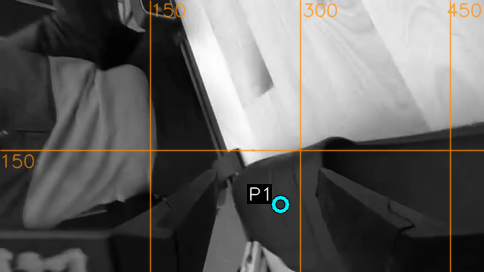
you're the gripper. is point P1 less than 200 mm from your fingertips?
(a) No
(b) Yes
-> b
